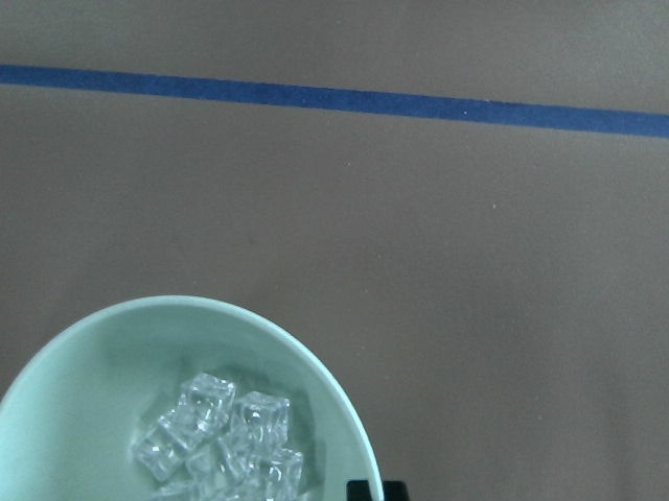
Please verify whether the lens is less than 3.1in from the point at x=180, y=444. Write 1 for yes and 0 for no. 0
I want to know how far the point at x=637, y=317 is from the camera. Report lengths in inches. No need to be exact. roughly 7in
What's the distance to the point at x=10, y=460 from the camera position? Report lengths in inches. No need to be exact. roughly 7in
